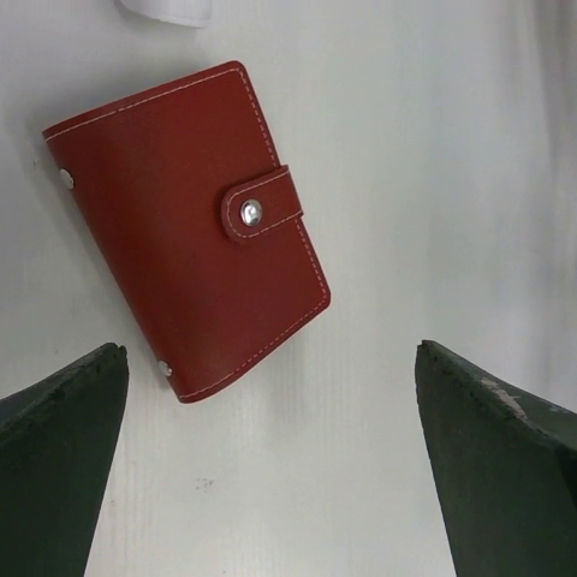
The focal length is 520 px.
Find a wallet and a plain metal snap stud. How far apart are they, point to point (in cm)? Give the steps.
Wallet: pixel (177, 179), depth: about 17.6 cm
Plain metal snap stud: pixel (251, 207), depth: about 19.1 cm
Gap in the image plane: about 2.6 cm
Depth gap = 19.1 - 17.6 = 1.5 cm
Total distance = sqrt(gap in the image plane^2 + depth gap^2) = sqrt(2.6^2 + 1.5^2) = 3.0 cm
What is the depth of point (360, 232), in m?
0.255
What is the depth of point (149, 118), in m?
0.169
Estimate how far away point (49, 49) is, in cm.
16.8
